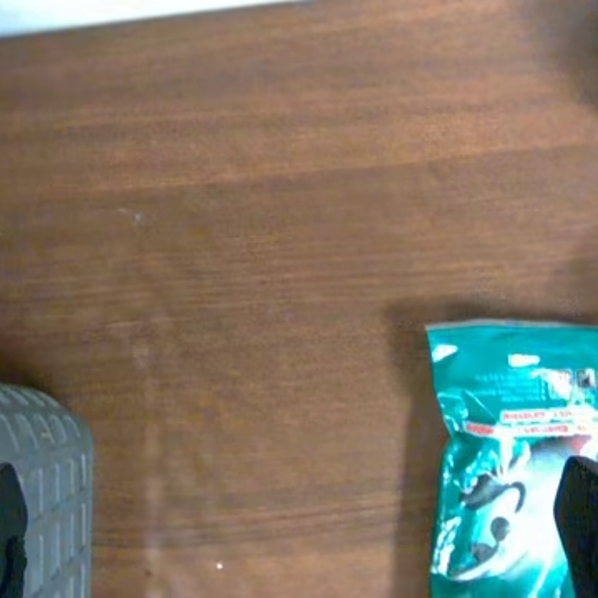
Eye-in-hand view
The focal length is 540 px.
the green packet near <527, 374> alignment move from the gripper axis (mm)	right: 151 / down: 126
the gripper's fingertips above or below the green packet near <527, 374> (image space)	below
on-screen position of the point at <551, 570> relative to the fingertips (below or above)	below
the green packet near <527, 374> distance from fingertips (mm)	298
